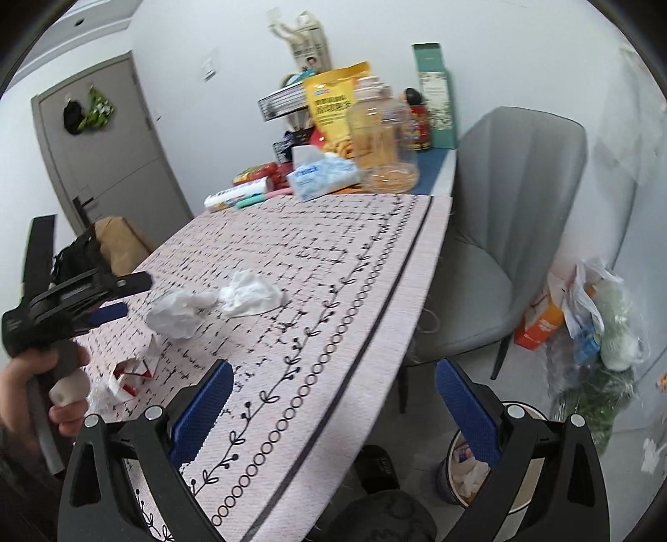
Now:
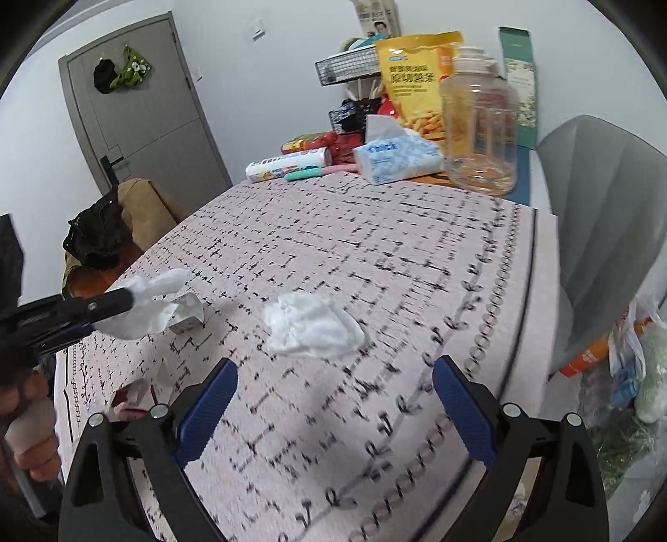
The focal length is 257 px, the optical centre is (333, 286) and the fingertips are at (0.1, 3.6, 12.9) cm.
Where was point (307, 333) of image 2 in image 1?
[245, 294]
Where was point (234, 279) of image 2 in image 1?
[200, 281]
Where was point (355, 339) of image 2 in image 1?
[276, 294]
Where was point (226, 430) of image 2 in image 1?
[197, 370]
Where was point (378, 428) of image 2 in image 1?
[292, 347]
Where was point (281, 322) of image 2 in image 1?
[229, 293]
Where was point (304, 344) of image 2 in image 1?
[244, 302]
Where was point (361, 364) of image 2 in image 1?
[282, 313]
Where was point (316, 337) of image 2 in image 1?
[251, 295]
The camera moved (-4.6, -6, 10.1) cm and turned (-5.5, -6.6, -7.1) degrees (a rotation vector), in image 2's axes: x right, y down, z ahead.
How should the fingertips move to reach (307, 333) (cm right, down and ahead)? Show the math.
In image 1: (245, 294)
Lens distortion: small
Without the rotation = (245, 294) rotated by (5.5, 6.6, 7.1) degrees = (278, 261)
Parallax in y = 261 - 333 = -72 px
Pixels from centre = 261 - 286 = -25 px
Depth = (focal length · move down - pixels from centre · move ahead) / parallax = (257 · (-6) - (-25) · 10.1) / (-72) = (-1542 - (-252.5)) / (-72) = -1289.5 / (-72) = 17.9 cm
Right of the camera = (x - centre x) · depth / focal length = (307 - 333) · 17.9 / 257 = -1.8 cm
Down from the camera = (y - centre y) · depth / focal length = (333 - 286) · 17.9 / 257 = 3.3 cm
From the fingertips = (right, down, depth) - fingertips = (-1.8, 3.3, 17.9) - (0.1, 3.6, 12.9) = (-1.9, -0.3, 5.0) cm
Between the fingers? no
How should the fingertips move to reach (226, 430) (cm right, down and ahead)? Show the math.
In image 1: (197, 370)
Lens distortion: too large to triangulate
Depth ≈ 16.2 cm
Right of the camera ≈ -8.2 cm
Down from the camera ≈ 11.1 cm
From the fingertips = (right, down, depth) - fingertips = (-8.2, 11.1, 16.2) - (0.1, 3.6, 12.9) = (-8.3, 7.5, 3.3) cm
Between the fingers? no
